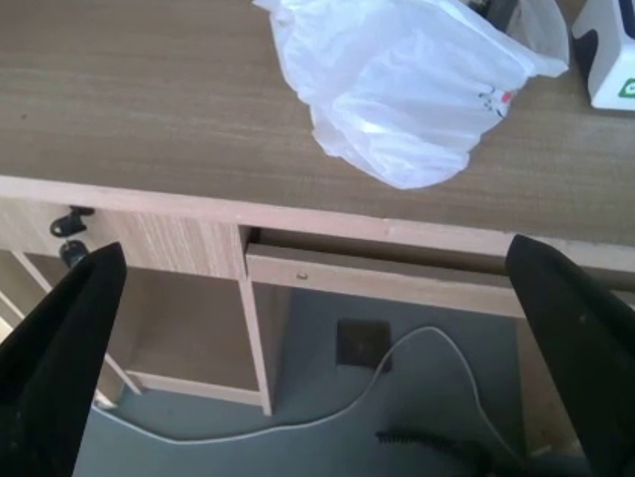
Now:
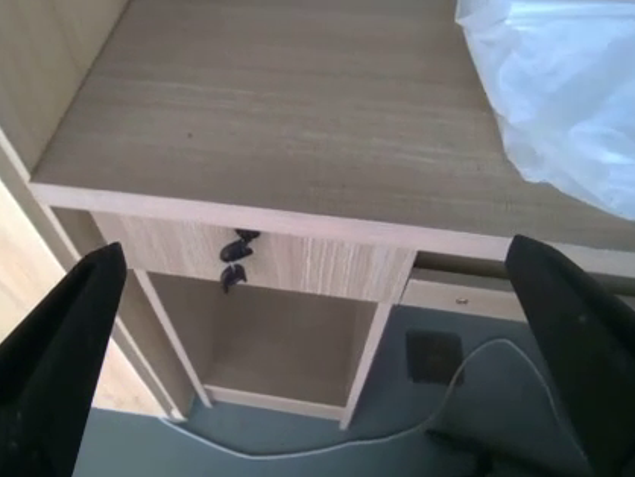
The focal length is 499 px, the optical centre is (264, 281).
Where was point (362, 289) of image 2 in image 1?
[207, 265]
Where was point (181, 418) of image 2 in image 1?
[110, 404]
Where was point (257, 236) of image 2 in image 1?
[92, 212]
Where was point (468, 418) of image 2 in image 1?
[392, 404]
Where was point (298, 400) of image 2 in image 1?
[218, 385]
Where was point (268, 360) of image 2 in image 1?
[191, 347]
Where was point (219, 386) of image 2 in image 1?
[145, 373]
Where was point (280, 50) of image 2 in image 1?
[129, 37]
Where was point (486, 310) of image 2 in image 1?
[328, 286]
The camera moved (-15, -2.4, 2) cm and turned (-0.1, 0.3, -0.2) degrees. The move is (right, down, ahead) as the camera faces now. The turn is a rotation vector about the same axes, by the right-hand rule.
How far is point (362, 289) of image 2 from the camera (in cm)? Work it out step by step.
Same point in image 1: (207, 265)
Lens distortion: small
Corrected for the turn = (207, 265) rotated by (0.1, -0.3, 0.2) degrees = (204, 264)
Parallax in x = 204 - 362 = -158 px
Pixels from centre = 204 - 264 = -60 px
Depth = (focal length * move right - pixels from centre * move ahead) / parallax = (499 * (-15) - (-60) * 2) / (-158) = (-7485 - (-120)) / (-158) = -7365 / (-158) = 46.6 cm
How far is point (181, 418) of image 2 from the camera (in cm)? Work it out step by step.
Same point in image 1: (110, 404)
Lens distortion: small
Corrected for the turn = (110, 404) rotated by (0.1, -0.3, 0.2) degrees = (107, 403)
Parallax in x = 107 - 181 = -74 px
Pixels from centre = 107 - 264 = -157 px
Depth = (focal length * move right - pixels from centre * move ahead) / parallax = (499 * (-15) - (-157) * 2) / (-74) = (-7485 - (-314)) / (-74) = -7171 / (-74) = 96.9 cm
